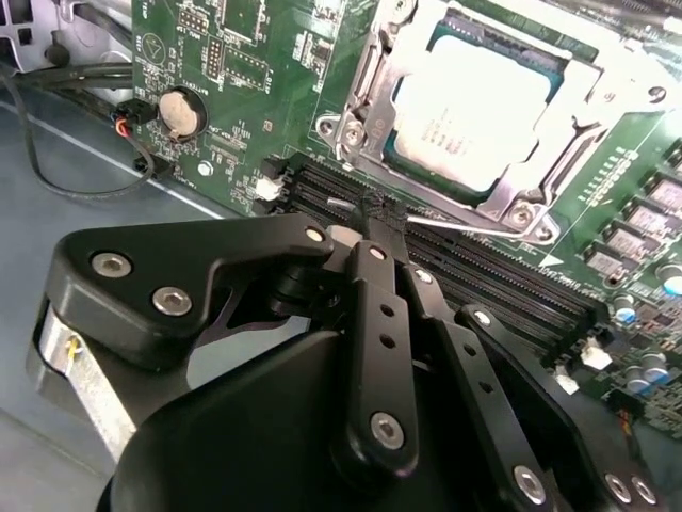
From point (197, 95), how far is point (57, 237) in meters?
0.084

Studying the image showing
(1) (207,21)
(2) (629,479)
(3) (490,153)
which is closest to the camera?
(2) (629,479)

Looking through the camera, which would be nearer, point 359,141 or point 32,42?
point 359,141

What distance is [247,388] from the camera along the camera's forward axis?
0.219 feet

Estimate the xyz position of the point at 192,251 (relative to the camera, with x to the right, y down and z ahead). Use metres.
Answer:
(-0.029, -0.001, 0.085)

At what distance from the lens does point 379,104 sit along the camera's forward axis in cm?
15.0

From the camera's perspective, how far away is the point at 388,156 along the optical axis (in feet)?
0.524

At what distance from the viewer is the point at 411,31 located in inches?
5.29

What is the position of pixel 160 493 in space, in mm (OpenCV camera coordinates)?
(-21, 28, 49)

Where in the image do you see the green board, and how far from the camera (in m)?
(245, 43), 0.164 m

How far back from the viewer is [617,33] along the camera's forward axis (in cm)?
11.9

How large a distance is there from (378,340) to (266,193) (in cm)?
11.0

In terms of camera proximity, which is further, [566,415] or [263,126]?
[263,126]

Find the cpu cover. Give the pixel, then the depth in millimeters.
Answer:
(368, 74), 147 millimeters

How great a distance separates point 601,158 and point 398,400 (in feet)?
0.388

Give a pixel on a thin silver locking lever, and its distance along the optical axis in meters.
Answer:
[481,227], 0.166 meters

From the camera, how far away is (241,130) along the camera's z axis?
0.611ft

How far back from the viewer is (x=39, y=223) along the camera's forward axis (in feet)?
0.574

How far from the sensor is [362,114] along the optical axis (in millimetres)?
158

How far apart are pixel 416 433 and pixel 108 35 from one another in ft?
0.760
